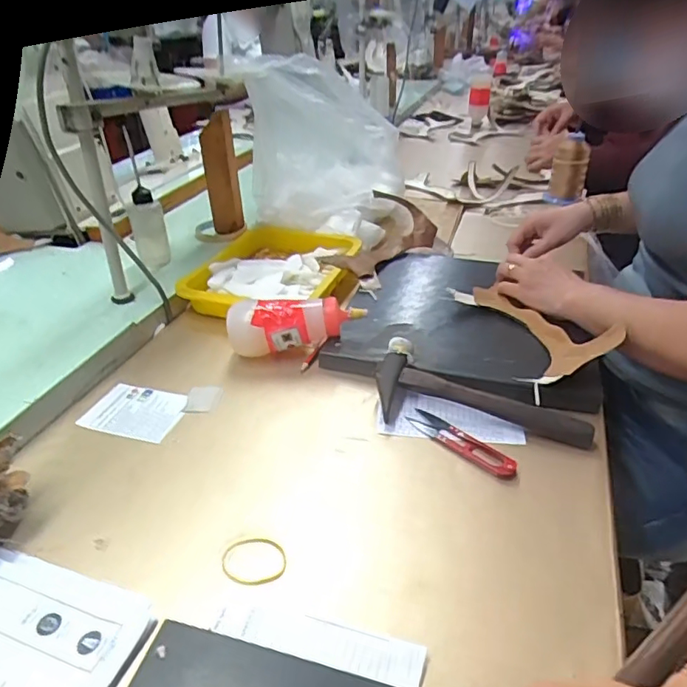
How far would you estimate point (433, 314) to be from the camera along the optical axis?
679 mm

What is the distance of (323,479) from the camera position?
1.635 feet

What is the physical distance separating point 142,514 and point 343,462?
18.0 cm

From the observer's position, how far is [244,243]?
877 millimetres

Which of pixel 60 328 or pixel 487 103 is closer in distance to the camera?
pixel 60 328

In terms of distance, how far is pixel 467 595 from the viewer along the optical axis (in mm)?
398

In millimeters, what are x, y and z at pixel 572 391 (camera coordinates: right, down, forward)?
(230, 48, 555)

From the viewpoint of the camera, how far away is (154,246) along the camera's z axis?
79.7cm

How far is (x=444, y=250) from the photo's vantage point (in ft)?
2.886

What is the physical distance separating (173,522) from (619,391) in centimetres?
51.4

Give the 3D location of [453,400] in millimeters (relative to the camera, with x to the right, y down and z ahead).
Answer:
(111, 57, 562)

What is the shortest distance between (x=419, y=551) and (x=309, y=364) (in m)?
0.263

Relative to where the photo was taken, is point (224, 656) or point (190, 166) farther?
point (190, 166)

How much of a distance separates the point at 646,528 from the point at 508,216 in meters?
0.590

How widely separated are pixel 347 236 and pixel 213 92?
275 mm

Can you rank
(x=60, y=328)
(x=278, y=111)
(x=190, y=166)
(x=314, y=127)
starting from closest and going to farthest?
(x=60, y=328), (x=278, y=111), (x=314, y=127), (x=190, y=166)

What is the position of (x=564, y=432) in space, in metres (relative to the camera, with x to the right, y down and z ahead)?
(0.209, 0.084, 0.525)

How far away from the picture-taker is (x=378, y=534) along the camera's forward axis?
0.442 meters

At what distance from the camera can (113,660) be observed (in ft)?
1.174

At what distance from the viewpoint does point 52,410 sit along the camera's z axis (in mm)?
558

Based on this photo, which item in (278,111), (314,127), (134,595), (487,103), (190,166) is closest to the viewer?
(134,595)

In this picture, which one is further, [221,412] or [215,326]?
[215,326]

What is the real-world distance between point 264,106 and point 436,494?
62.4cm
